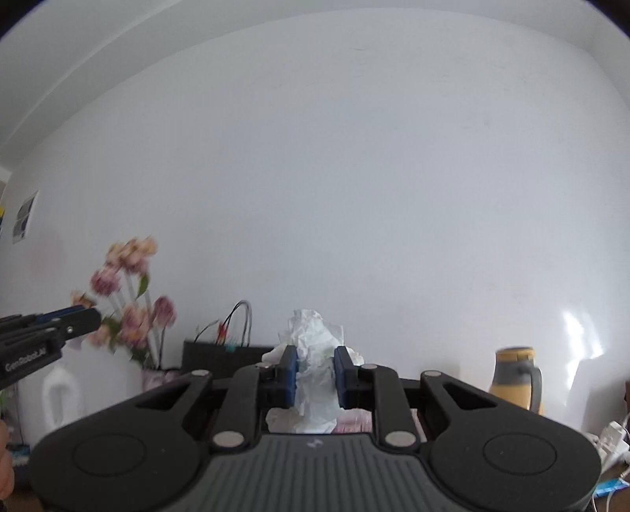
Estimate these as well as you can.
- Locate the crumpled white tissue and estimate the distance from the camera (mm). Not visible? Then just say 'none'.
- <313, 347>, 140 millimetres
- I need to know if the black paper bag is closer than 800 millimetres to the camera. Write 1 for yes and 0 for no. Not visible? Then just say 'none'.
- 1
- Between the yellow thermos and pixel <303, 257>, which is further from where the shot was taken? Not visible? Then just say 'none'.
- Pixel <303, 257>, by depth.
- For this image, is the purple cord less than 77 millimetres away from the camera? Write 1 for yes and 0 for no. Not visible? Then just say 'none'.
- none
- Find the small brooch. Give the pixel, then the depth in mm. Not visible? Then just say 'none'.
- none
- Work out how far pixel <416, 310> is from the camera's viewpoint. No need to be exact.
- Pixel <416, 310> sits about 660 millimetres away.
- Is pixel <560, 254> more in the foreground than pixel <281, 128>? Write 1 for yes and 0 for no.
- 1
